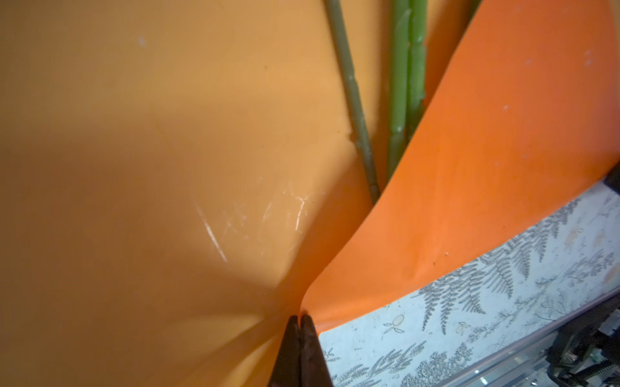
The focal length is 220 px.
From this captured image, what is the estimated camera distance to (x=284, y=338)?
0.079 meters

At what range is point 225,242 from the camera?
3.15 inches

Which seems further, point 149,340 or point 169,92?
point 149,340

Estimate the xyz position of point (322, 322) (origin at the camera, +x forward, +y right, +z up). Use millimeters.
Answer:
(106, 10, -55)

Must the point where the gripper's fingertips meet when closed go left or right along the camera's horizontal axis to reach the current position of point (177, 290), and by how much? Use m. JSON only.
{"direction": "left", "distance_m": 0.045}

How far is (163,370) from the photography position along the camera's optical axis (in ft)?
0.292

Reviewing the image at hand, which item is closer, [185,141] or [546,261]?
[185,141]

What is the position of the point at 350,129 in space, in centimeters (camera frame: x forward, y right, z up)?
(7.9, 1.8, 2.5)

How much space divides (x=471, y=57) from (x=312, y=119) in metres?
0.064

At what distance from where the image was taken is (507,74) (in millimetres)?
87

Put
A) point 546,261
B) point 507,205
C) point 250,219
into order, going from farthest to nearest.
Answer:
point 546,261, point 507,205, point 250,219

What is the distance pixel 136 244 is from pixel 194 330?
0.041 metres

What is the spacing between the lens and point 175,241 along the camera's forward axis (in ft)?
0.243

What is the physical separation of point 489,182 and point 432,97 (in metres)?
0.058

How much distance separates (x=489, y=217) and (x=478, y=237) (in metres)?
0.013

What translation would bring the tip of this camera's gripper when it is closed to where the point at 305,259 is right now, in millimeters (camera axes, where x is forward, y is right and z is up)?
(1, 2, 27)

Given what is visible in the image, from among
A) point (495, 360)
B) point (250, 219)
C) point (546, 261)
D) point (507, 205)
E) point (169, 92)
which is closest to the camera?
point (169, 92)

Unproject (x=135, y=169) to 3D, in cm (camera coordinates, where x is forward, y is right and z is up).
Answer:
(6.3, -4.9, 0.9)

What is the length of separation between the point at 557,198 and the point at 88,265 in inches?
9.94

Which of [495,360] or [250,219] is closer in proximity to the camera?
[250,219]

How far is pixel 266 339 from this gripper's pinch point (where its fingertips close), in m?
0.021

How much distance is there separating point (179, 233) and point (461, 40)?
0.386ft

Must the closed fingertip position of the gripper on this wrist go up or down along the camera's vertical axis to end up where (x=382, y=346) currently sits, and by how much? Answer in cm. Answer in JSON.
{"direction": "down", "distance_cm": 3.7}

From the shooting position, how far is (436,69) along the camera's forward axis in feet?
0.258

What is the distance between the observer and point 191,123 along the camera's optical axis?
0.064 m

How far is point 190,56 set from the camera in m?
0.059

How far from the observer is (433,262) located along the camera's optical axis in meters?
0.123
